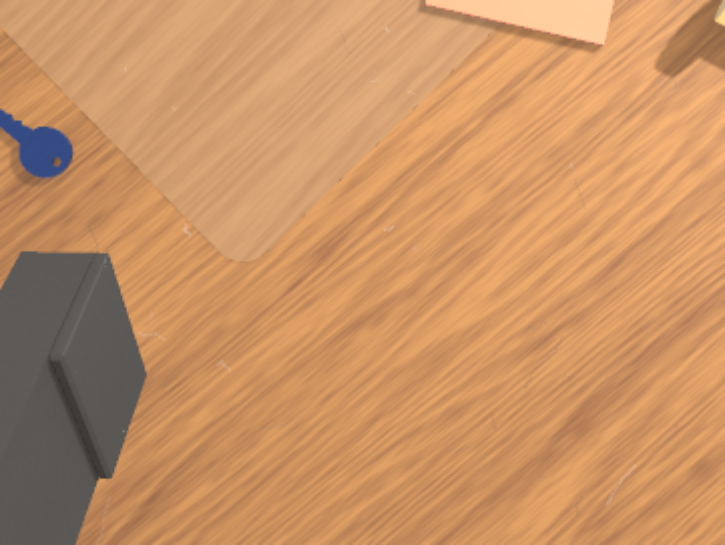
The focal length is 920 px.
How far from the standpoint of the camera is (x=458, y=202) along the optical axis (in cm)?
37.5

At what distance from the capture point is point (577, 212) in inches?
14.56

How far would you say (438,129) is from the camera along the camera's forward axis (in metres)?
0.375

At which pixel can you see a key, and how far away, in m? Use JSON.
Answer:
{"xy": [37, 145], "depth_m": 0.389}

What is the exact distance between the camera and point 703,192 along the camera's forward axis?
36.4 centimetres

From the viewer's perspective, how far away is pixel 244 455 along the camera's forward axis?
0.385 m

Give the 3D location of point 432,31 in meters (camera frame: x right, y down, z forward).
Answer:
(0.029, -0.100, 0.375)

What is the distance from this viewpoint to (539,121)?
371 mm

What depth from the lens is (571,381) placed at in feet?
1.217

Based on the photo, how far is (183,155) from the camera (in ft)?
1.267
